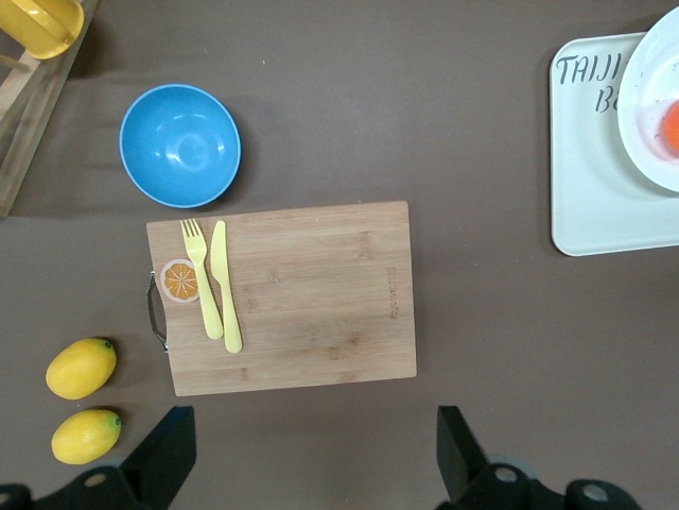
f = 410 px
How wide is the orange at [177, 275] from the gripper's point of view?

4.7 centimetres.

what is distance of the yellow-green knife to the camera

51.8 centimetres.

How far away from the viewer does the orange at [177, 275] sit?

52.4 centimetres.

